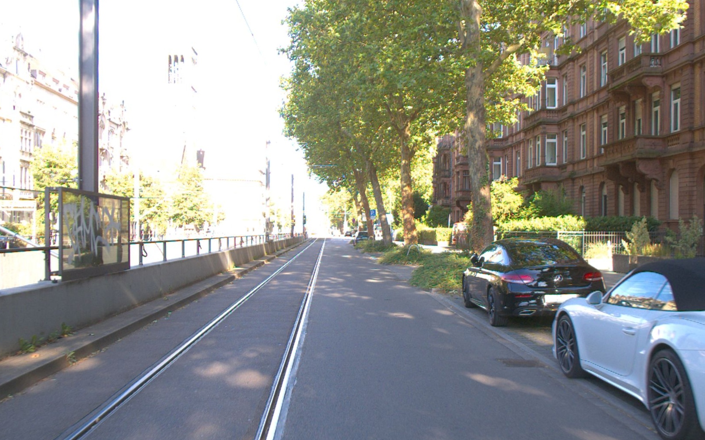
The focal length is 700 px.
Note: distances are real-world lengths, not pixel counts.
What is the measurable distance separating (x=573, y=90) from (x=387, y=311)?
36.8 m

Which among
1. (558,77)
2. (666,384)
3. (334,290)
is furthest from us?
(558,77)

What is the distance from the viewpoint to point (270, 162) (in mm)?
42524

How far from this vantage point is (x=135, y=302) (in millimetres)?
12495

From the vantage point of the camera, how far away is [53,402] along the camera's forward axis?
6.19 m

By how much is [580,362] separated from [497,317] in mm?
4033

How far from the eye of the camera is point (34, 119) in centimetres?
7203

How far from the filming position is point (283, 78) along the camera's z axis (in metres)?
47.2

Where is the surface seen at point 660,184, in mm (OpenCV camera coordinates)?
(14738, -1644, 33404)

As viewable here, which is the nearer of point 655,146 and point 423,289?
point 423,289

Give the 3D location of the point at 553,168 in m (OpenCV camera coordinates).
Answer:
(13.95, -3.42, 48.44)

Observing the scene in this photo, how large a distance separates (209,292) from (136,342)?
760 centimetres

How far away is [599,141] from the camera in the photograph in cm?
4195

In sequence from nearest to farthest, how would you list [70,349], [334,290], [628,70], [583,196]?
[70,349] → [334,290] → [628,70] → [583,196]

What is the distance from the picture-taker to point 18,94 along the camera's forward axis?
6813 cm

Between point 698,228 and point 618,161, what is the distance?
342 inches

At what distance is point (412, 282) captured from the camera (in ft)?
69.3

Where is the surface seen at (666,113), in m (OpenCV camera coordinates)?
(14.92, -4.85, 33.25)

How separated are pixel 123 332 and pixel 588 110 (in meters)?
38.8

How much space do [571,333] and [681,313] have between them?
2217mm

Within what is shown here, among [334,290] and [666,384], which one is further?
[334,290]

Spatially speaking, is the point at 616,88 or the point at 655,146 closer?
the point at 655,146

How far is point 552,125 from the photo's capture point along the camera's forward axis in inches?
1909
